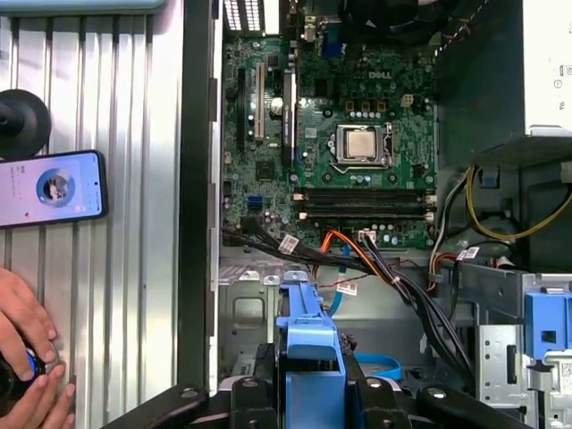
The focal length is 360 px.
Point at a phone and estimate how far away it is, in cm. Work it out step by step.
Position in the image: (56, 188)
Edge pixels: (48, 155), (55, 223)
Span in the image = √((55 − 48)² + (223 − 155)²) = 68 px
Actual span ≈ 7.8 cm
Depth = focal length × actual span ÷ span in the image = 360 × 7.8 ÷ 68 = 41.3 cm
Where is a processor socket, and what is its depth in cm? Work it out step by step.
Position in the image: (362, 147)
Edge pixels: (335, 146), (391, 146)
Span in the image = 391 − 335 = 56 px
Actual span ≈ 6.4 cm
Depth = focal length × actual span ÷ span in the image = 360 × 6.4 ÷ 56 = 41.1 cm
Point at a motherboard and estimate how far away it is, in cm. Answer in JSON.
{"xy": [328, 138], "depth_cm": 40.6}
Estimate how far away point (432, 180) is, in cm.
40.6
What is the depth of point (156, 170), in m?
0.418
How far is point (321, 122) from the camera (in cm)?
40.7
